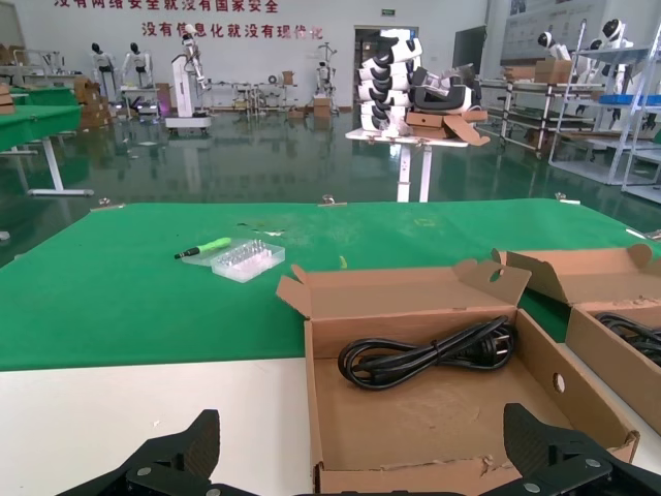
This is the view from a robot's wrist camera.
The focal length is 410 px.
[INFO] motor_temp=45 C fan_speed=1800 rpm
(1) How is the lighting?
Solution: Bright and even
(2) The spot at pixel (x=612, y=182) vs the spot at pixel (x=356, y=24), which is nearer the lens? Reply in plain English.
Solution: The spot at pixel (x=612, y=182) is nearer the lens.
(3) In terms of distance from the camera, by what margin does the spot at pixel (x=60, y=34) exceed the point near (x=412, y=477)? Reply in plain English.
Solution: That's about 18.0 ft.
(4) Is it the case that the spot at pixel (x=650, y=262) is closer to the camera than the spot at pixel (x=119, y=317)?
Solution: No
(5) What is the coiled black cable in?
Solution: An open cardboard box
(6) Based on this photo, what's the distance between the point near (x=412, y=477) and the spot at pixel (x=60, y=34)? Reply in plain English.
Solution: It's about 24.4 ft.
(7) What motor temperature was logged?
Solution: 45 C
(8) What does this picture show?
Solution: A robot workspace with black gripper fingers in front of an open cardboard box holding a black power cable, on a table partly covered in green, with robots and shelves in the background.
